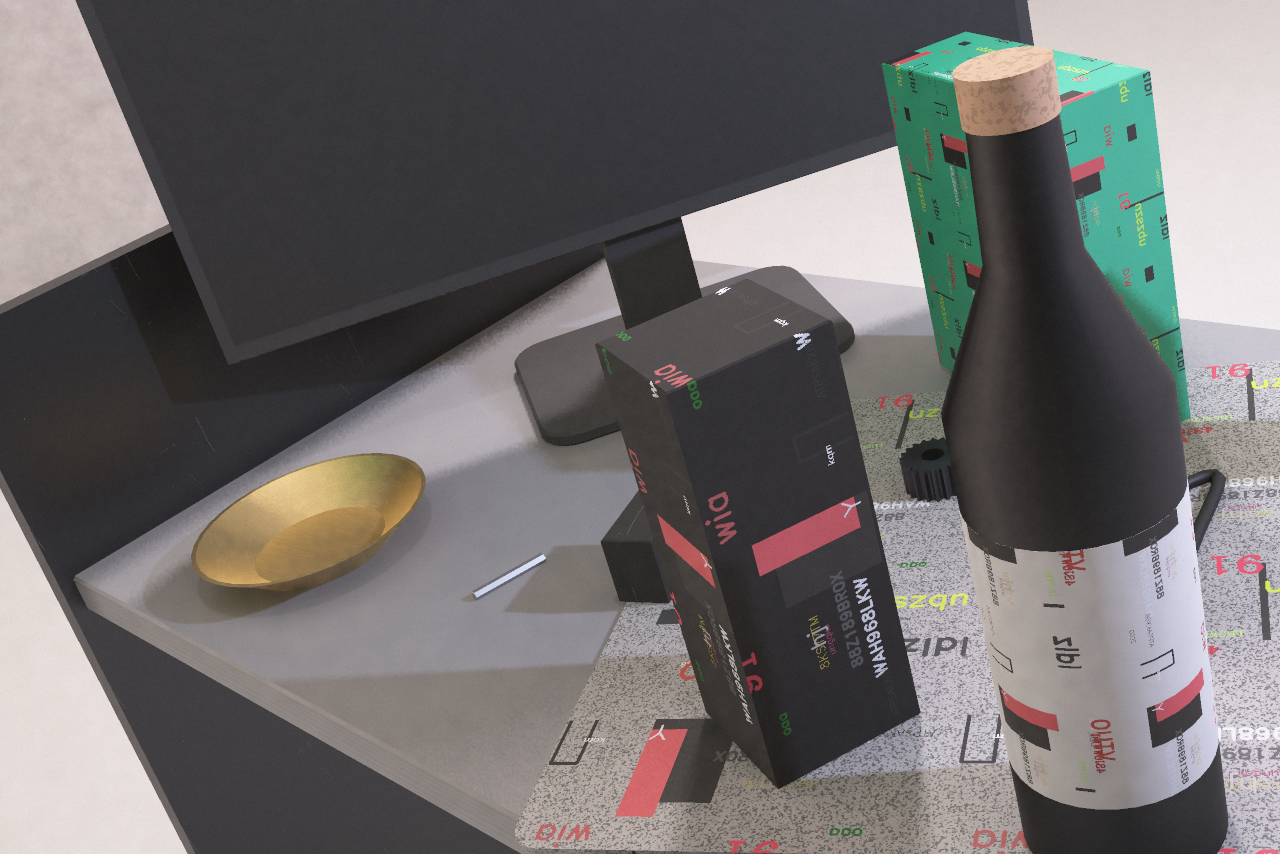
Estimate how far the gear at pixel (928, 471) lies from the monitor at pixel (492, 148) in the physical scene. 365 mm
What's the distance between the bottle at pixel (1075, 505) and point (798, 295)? 626 mm
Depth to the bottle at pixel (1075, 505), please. 496 mm
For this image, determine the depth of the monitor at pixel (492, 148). 1006 mm
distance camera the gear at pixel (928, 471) 830 mm
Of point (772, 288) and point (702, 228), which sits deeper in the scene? Point (702, 228)
